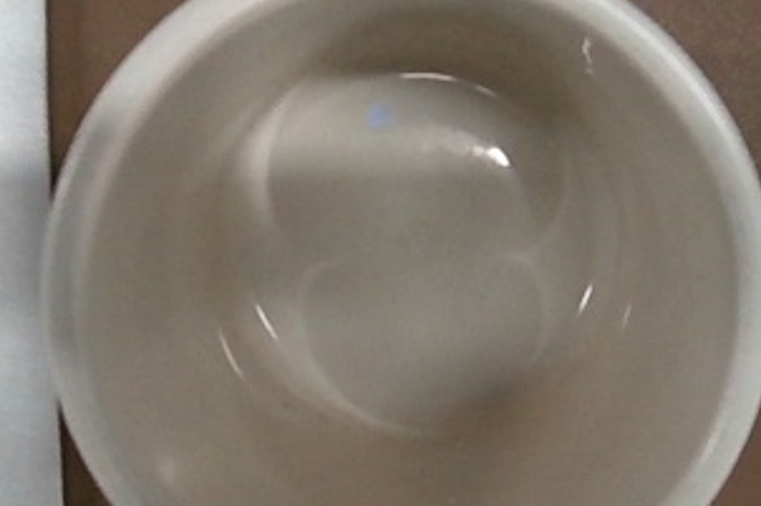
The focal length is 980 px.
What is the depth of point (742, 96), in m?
0.20
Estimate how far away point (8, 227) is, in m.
0.21
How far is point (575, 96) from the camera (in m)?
0.18
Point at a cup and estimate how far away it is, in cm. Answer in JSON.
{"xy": [406, 298], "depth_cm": 20.9}
